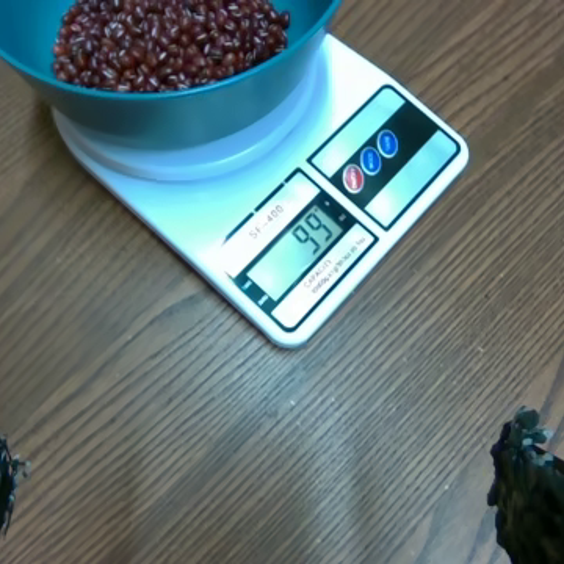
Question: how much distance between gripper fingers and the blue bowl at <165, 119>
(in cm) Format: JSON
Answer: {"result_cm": 14.7}

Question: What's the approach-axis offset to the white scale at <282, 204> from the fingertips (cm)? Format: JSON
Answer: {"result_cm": 17.9}

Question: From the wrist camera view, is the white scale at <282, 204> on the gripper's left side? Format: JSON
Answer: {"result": false}

